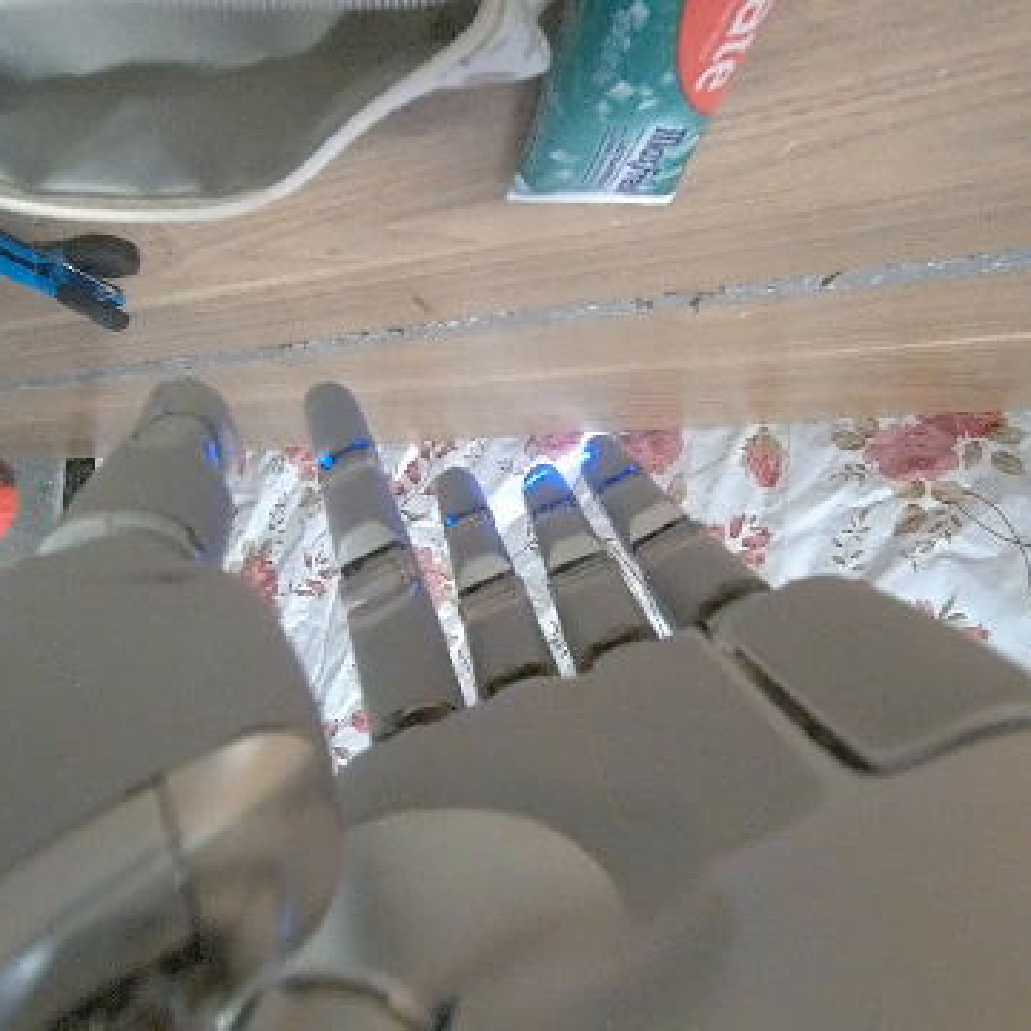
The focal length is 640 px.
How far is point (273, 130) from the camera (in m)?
0.16
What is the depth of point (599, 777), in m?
0.07
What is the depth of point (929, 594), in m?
0.47
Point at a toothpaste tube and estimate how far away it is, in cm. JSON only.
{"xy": [651, 52], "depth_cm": 13.3}
